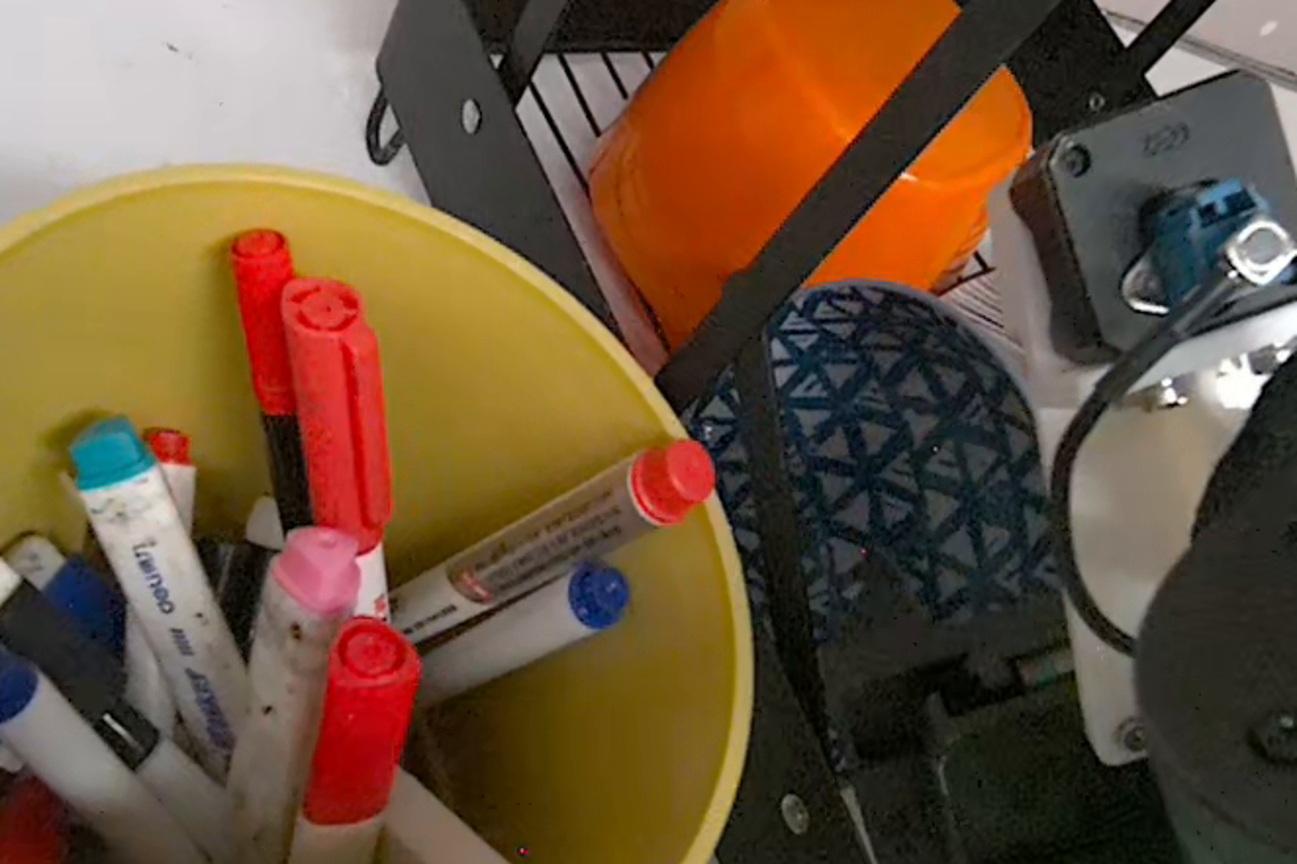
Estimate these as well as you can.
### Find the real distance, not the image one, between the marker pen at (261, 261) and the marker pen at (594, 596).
68 millimetres.

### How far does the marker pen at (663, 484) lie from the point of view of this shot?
185 millimetres.

